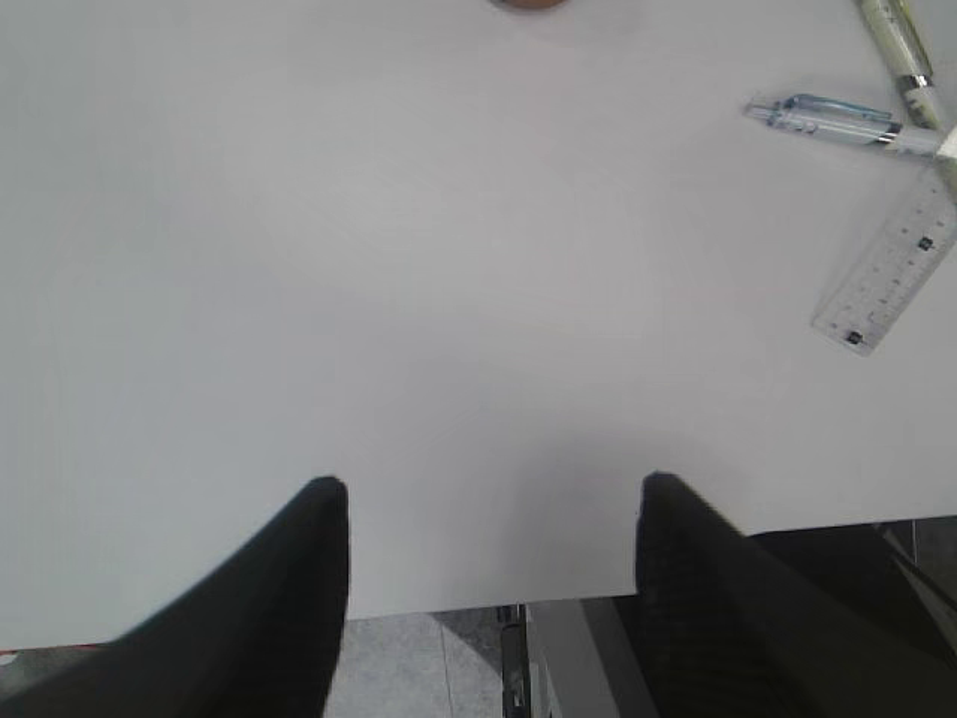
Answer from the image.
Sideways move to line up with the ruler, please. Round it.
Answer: Right by 19cm.
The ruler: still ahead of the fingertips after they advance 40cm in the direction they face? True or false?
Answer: False.
